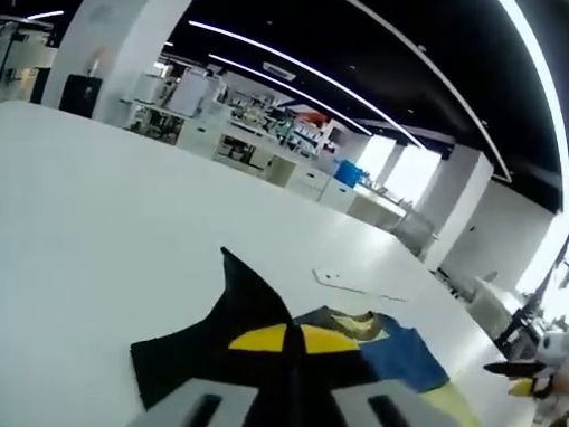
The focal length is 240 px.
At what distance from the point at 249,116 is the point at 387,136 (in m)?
3.920

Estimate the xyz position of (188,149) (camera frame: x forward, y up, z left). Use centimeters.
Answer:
(207.0, 62.3, 92.1)

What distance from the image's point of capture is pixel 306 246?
1.875ft

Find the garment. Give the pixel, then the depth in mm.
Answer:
(394, 350), 319 mm

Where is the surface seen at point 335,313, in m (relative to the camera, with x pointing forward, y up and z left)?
(0.358, -0.165, -0.085)

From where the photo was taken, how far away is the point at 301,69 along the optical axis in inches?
205.68

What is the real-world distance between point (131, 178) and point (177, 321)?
1.294ft

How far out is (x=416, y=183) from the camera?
17.795 ft

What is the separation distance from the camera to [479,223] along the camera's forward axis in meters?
3.878

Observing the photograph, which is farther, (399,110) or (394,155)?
(394,155)

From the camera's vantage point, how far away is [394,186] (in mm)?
6118

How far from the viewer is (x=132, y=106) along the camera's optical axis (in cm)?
215.7

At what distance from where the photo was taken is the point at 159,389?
0.445ft

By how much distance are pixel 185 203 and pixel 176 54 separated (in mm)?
6579

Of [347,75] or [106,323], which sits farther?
[347,75]

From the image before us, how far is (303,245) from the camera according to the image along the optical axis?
0.571 metres

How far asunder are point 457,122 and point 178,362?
489.9cm

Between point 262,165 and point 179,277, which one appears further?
point 262,165
